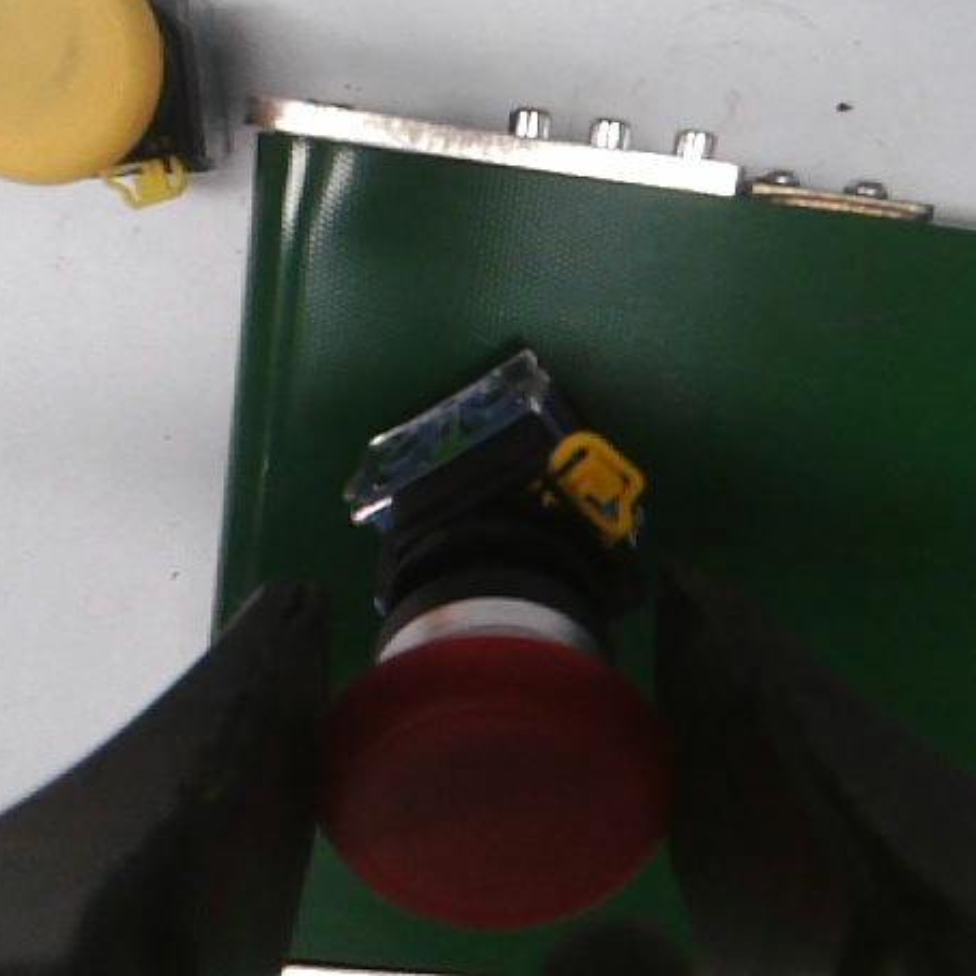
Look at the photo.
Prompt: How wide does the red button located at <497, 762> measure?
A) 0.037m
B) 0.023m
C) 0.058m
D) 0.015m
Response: A)

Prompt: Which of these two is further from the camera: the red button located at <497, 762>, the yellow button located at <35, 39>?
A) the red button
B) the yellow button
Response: B)

